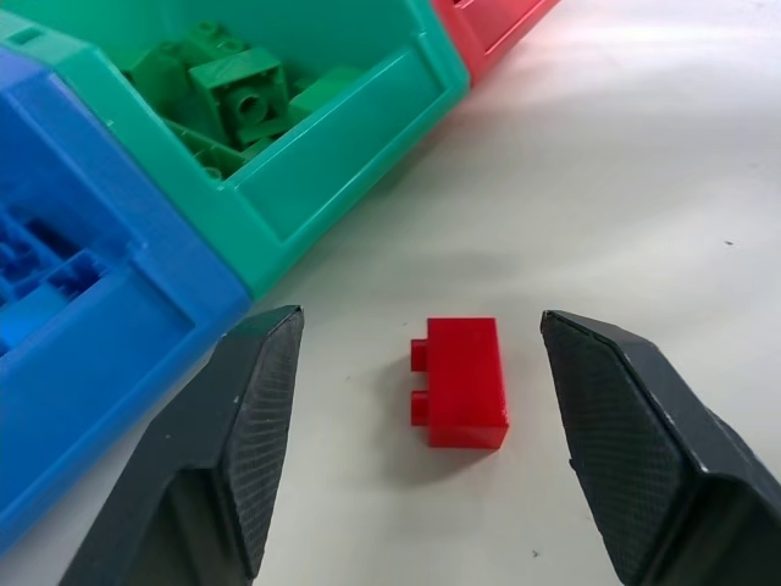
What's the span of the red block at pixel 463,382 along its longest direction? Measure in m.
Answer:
Probably 0.035 m.
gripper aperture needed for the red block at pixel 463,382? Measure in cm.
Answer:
Looks like 2.0 cm.
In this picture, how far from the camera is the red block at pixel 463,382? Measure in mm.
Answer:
123 mm, roughly.
